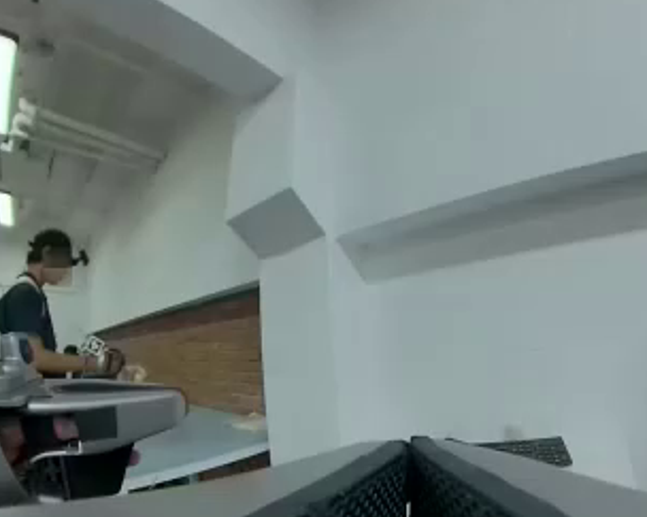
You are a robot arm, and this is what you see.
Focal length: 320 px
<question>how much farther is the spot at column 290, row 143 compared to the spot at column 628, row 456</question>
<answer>About 64 cm.</answer>
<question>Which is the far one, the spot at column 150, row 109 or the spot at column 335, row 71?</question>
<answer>The spot at column 150, row 109.</answer>
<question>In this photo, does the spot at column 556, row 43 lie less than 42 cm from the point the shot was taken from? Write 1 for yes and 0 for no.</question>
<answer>0</answer>
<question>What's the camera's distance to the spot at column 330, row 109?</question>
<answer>About 132 cm.</answer>
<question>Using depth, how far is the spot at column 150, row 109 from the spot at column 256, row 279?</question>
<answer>About 244 cm.</answer>
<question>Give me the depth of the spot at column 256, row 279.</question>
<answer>About 159 cm.</answer>
